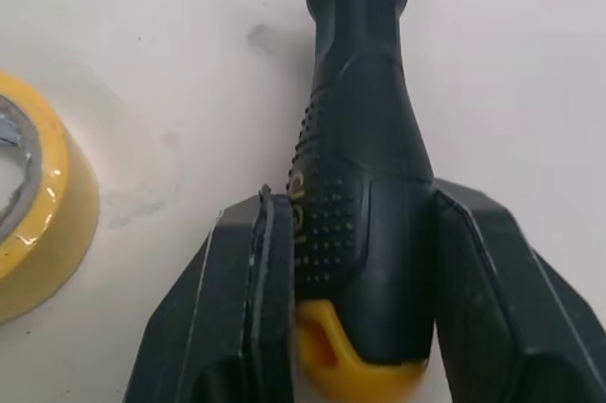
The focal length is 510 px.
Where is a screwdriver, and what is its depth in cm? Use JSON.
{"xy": [359, 177], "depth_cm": 8.4}
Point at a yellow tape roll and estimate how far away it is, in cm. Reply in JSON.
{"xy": [30, 248], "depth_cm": 9.3}
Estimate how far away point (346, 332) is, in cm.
7.9
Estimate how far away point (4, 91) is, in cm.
10.4
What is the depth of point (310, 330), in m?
0.080
